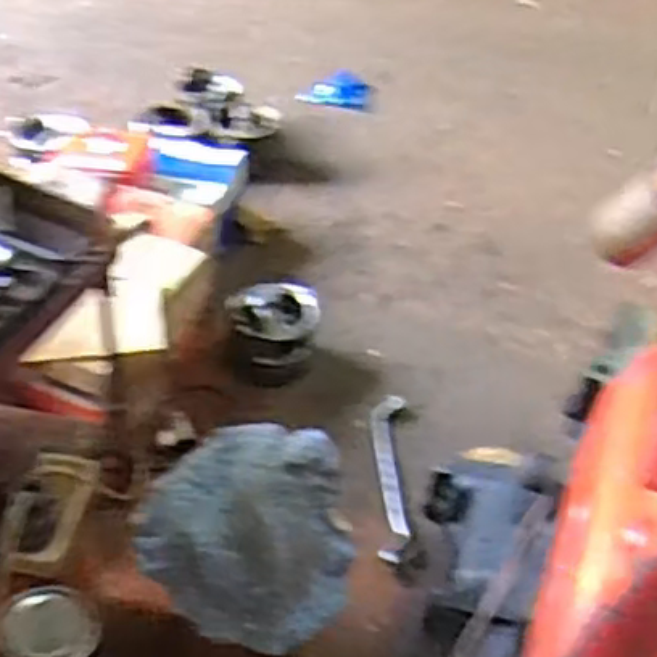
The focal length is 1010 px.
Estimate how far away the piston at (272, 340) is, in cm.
113.2
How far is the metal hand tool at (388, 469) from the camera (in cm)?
102.5
